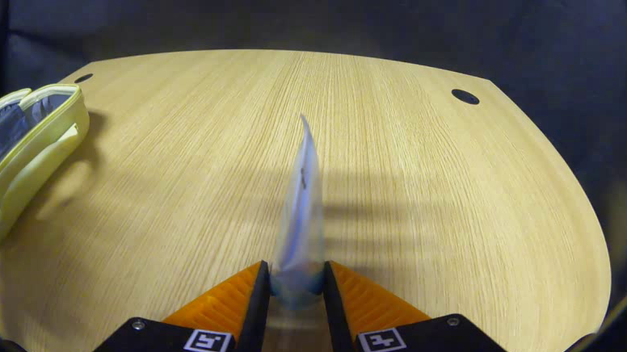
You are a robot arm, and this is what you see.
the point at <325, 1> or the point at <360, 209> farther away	point at <325, 1>
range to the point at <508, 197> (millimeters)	222
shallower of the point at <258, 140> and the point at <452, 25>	point at <258, 140>
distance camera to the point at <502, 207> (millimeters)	213
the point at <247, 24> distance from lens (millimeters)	408
